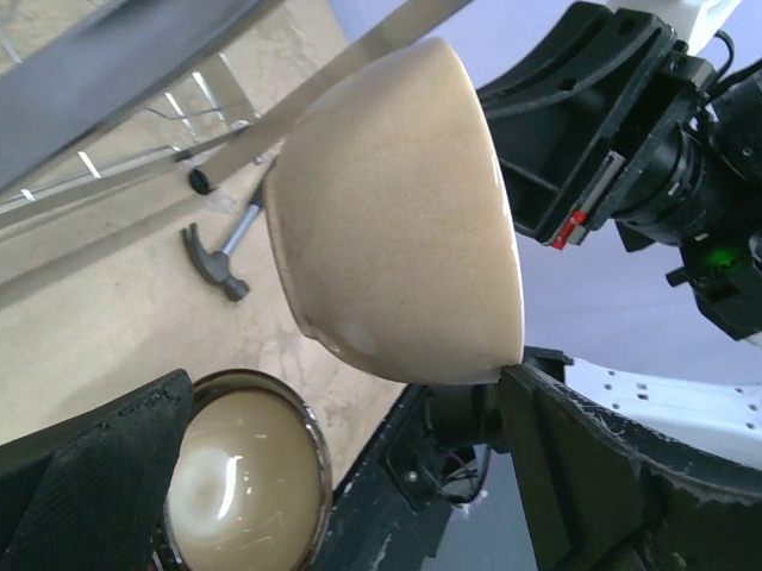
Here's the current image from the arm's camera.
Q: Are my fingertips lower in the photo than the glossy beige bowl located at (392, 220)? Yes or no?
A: yes
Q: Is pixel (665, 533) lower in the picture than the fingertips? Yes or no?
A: yes
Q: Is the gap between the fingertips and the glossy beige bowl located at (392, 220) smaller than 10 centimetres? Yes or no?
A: yes
